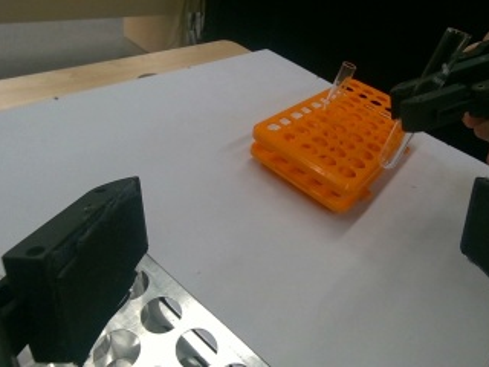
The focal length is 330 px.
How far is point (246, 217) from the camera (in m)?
0.315
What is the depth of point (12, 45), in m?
1.720
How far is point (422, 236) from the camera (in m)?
0.348
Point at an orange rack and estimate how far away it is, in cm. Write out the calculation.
Pixel: (320, 142)
Opposite edges: (291, 107), (383, 168)
Apparent size = √((383 − 291)² + (168 − 107)²) = 110 px
True size ≈ 12.6 cm
Distance = focal length × true size / apparent size = 330 × 12.6 / 110 = 37.8 cm
